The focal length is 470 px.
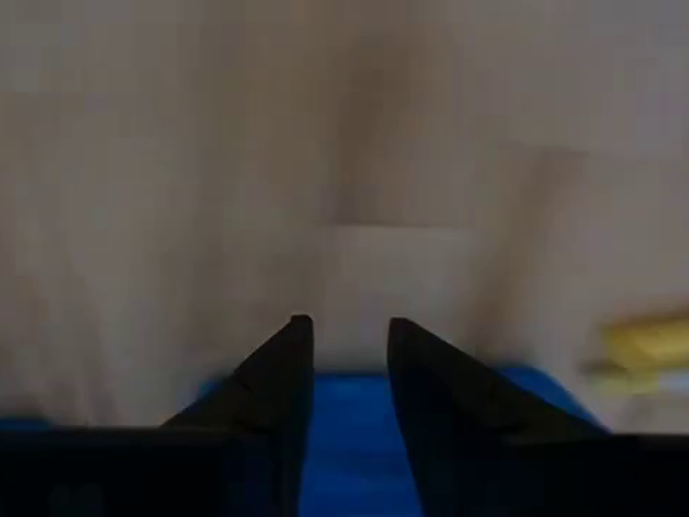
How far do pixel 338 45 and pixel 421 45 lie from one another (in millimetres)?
19

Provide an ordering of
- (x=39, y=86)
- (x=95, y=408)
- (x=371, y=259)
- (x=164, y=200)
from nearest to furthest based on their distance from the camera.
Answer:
1. (x=39, y=86)
2. (x=164, y=200)
3. (x=371, y=259)
4. (x=95, y=408)

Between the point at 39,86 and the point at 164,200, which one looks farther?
the point at 164,200

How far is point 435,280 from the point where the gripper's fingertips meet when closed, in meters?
0.048

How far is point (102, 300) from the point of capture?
0.134 m

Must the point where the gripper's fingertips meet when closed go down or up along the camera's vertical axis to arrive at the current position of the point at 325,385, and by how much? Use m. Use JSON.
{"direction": "down", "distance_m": 0.024}

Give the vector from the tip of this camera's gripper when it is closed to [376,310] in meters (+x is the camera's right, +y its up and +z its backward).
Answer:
(0.007, 0.003, -0.042)

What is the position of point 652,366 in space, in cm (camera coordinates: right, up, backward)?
(11.7, -4.2, -18.3)

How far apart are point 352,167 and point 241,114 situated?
3.1 centimetres

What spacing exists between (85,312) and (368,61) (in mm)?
108

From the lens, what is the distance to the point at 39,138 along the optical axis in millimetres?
105

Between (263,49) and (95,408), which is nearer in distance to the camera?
(263,49)

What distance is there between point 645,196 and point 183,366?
154mm

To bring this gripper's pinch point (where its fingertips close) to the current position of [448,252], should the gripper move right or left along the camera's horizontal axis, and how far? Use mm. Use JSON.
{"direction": "right", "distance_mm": 28}

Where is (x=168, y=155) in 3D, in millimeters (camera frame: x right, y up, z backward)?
(-44, 25, -112)

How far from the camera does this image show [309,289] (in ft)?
0.469

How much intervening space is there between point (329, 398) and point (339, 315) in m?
0.029

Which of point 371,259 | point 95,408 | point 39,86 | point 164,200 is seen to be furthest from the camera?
point 95,408

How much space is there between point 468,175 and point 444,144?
12 millimetres

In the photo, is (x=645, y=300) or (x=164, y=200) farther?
(x=645, y=300)

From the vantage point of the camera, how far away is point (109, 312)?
13.7cm

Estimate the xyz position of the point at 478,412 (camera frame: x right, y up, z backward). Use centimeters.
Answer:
(1.8, -2.1, -6.4)

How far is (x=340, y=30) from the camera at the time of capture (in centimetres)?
10.3

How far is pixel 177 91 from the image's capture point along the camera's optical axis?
0.104 metres

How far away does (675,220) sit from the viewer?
148 millimetres

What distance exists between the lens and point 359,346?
161mm

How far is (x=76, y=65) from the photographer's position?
9.8 cm
